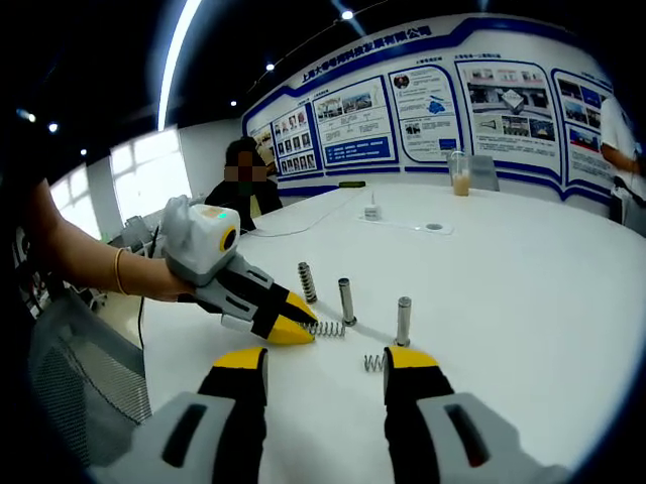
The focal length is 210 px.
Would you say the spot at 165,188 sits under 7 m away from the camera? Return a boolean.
true
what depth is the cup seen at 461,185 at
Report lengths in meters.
roughly 0.660 m
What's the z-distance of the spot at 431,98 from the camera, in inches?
roughly 59.6 in
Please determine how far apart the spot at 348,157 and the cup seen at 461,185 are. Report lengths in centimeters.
roughly 220.1 cm
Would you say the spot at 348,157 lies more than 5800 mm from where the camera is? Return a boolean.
false
